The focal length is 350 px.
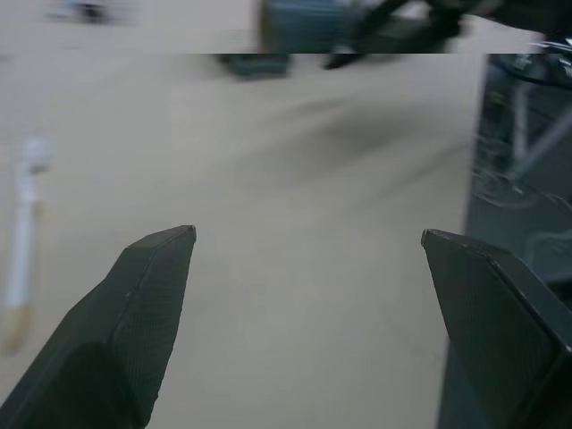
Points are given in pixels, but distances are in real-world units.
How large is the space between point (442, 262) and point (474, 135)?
0.367 m

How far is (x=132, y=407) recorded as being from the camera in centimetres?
6.3

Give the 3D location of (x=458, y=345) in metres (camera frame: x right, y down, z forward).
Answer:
(0.039, 0.029, 0.078)

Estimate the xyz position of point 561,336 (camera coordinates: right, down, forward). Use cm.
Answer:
(4.4, 1.9, 5.6)

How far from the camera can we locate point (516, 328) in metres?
0.063

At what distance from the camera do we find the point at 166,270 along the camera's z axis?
0.078 meters

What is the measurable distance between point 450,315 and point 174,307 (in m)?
0.066

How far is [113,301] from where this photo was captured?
0.061 metres

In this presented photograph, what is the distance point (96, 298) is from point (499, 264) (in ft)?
0.254

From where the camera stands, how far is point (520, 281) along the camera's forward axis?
2.61 inches

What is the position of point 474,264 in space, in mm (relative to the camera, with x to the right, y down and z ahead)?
(41, 11, 77)

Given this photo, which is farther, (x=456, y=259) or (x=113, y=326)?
(x=456, y=259)

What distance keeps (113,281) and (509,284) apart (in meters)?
0.075

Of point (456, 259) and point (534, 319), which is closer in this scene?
point (534, 319)

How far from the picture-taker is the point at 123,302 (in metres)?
0.061

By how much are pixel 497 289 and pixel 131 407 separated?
0.238 ft

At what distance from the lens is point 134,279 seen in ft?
0.216

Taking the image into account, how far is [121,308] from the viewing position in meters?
0.060

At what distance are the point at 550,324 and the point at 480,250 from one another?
0.069 feet

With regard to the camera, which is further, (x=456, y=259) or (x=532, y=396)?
(x=456, y=259)

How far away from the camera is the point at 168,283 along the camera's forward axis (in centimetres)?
7.9
